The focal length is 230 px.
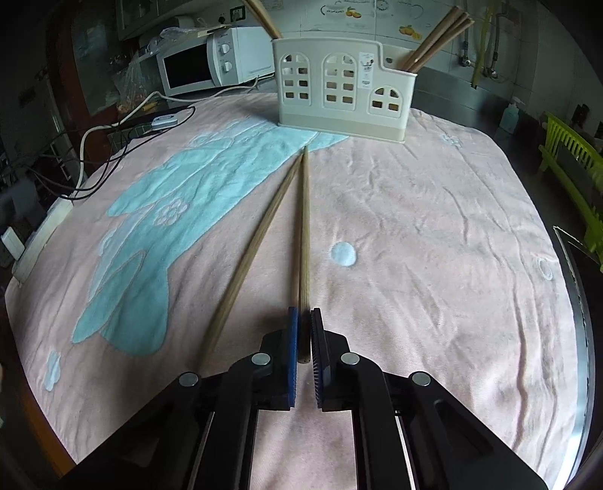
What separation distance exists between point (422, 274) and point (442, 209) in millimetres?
87

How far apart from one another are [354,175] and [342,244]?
0.095 metres

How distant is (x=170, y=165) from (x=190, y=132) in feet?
0.404

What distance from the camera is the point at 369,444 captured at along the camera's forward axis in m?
0.041

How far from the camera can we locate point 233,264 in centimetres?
16.2

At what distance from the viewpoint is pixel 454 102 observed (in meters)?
0.667

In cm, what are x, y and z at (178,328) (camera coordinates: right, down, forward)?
(-8.1, 4.7, 13.3)

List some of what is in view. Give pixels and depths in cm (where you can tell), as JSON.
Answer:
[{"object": "cream utensil holder", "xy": [339, 94], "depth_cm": 24.9}, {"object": "lime-green dish rack", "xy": [573, 166]}, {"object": "loose chopstick", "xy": [256, 248], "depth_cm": 17.0}, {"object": "white power strip", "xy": [41, 230]}, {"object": "white microwave", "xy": [211, 63]}, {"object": "pink towel", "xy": [433, 234], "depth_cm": 17.3}]

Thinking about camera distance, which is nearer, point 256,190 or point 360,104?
point 256,190

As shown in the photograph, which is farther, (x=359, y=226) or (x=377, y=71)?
(x=377, y=71)

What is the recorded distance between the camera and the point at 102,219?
8.25 inches

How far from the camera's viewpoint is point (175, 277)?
0.518 feet

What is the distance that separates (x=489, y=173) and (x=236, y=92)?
71.4 cm

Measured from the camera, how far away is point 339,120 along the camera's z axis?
0.279 metres

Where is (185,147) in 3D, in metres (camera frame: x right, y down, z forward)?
(-0.177, -0.167, 0.297)

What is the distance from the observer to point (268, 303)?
143 millimetres

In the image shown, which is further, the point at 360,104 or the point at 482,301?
the point at 360,104

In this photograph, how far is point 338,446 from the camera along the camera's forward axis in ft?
0.291
